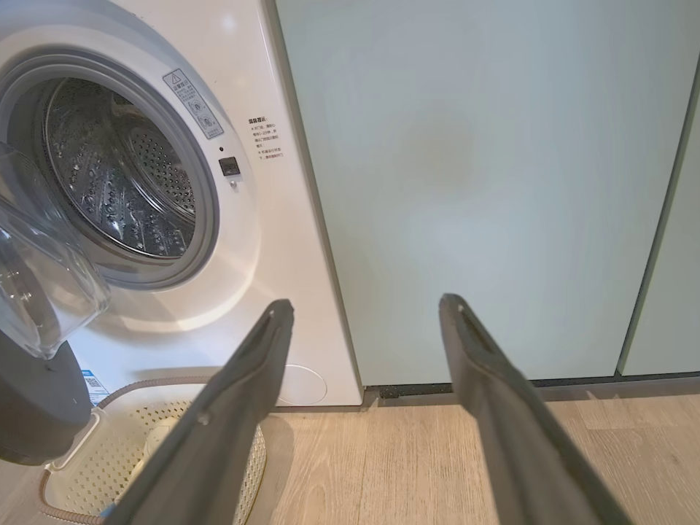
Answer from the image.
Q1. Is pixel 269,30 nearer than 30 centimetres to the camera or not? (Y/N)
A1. N.

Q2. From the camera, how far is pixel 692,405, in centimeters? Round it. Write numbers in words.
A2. Fifty-seven centimetres.

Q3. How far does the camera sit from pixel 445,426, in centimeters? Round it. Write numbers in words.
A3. Sixty-two centimetres.

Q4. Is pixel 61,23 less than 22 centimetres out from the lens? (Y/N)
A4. N.

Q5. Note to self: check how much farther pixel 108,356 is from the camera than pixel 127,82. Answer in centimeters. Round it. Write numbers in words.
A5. Twenty-six centimetres.

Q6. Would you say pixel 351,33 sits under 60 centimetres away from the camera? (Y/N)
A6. Y.

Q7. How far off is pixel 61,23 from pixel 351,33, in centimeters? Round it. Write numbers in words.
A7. Thirty-three centimetres.

